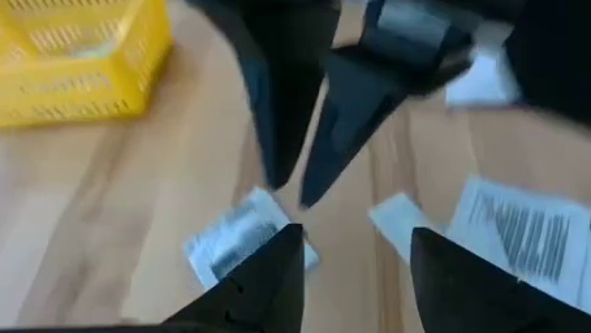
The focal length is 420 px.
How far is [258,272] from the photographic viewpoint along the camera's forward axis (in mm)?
78

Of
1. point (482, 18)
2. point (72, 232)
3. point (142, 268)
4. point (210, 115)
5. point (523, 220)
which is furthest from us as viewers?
point (210, 115)

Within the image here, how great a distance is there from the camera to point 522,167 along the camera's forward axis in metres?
0.203

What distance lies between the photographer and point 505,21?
9.9 cm

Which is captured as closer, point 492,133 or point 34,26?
point 492,133

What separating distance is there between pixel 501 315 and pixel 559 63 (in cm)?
5.1

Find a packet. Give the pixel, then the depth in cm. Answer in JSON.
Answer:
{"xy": [244, 234], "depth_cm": 21.4}

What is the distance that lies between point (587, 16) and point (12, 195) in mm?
303

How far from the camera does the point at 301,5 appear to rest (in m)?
0.140

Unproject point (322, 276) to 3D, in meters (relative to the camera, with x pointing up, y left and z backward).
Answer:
(-0.050, -0.012, -0.192)

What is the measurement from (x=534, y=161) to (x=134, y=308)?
0.208 m

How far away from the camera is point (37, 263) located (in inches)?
9.12

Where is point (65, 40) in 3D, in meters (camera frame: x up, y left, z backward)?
(0.104, 0.189, -0.360)

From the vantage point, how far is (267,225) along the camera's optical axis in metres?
0.214

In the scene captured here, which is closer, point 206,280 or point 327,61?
point 327,61

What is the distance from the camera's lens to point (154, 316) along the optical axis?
19.8 centimetres

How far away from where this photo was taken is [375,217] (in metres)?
0.204

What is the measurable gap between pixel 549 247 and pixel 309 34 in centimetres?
13.6
